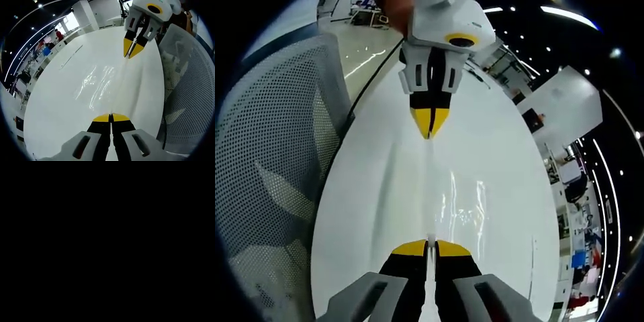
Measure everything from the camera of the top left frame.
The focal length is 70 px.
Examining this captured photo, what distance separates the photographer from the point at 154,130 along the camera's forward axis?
123mm

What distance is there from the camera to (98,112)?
0.199 metres

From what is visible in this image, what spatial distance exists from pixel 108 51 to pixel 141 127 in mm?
371

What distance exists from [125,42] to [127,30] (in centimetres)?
3.2

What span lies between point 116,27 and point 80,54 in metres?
0.611

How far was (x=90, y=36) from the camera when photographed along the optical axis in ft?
2.291

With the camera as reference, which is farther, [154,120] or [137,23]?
[154,120]

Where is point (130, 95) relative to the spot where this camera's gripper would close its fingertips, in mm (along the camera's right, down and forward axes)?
(65, -9, 78)

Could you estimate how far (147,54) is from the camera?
0.279 metres

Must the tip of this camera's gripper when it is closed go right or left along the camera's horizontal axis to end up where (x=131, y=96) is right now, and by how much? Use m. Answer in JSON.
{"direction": "right", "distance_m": 0.067}

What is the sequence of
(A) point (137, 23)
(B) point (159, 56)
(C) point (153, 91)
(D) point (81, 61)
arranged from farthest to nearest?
(D) point (81, 61) > (B) point (159, 56) > (C) point (153, 91) > (A) point (137, 23)

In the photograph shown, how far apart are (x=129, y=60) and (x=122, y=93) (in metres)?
0.151

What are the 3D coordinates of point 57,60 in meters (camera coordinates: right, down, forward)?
(-0.554, -0.227, 0.595)

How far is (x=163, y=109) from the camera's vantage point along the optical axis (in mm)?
148

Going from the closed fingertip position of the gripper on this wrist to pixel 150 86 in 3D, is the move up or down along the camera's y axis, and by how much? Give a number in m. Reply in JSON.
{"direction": "up", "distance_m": 0.034}

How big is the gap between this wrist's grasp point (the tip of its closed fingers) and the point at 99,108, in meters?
0.092

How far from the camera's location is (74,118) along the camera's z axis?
204 mm

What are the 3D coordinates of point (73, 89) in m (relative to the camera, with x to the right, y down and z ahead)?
(-0.159, 0.033, 0.284)

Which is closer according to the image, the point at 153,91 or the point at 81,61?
the point at 153,91

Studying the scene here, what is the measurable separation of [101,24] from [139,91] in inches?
203.12

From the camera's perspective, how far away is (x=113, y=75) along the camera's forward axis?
262 millimetres

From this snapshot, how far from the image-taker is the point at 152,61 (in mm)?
249

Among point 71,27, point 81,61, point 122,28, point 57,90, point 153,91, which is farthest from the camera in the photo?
point 71,27

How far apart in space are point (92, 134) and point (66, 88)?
0.312m

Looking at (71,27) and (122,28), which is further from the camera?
(71,27)

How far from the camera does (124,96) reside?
206 millimetres

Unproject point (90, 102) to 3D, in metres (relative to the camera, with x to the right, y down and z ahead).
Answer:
(-0.063, 0.069, 0.226)
